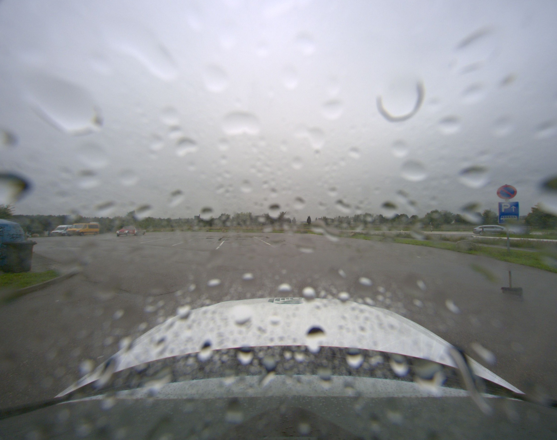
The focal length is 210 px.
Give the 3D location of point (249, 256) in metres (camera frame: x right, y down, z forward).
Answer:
(-1.55, 1.75, 9.67)

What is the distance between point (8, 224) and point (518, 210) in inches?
732

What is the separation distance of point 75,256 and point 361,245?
15686 millimetres

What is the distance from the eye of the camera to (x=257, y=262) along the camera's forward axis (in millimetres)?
8165

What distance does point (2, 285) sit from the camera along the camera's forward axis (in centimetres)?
498

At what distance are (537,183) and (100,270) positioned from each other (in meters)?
16.2

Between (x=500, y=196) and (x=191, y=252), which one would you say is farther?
(x=191, y=252)

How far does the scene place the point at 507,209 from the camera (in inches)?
336

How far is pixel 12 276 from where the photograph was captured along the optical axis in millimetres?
5529

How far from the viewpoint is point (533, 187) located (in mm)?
8050

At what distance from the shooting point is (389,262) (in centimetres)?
761

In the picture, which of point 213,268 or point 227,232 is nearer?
point 213,268

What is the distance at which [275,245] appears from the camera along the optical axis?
46.9 ft

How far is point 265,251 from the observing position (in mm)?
11453

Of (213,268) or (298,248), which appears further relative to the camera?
(298,248)

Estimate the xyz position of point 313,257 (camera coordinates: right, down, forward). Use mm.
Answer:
(1368, 1677, 9266)

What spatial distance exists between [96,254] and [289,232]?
2865 centimetres

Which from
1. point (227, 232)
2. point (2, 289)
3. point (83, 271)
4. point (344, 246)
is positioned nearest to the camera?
point (2, 289)

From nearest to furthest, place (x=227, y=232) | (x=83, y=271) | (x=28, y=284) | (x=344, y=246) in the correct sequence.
(x=28, y=284)
(x=83, y=271)
(x=344, y=246)
(x=227, y=232)

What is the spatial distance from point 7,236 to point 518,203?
60.7ft

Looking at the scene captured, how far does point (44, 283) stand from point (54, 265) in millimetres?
3351

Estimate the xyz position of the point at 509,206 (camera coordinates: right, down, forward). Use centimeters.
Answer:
(929, -49, 851)

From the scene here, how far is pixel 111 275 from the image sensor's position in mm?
6263
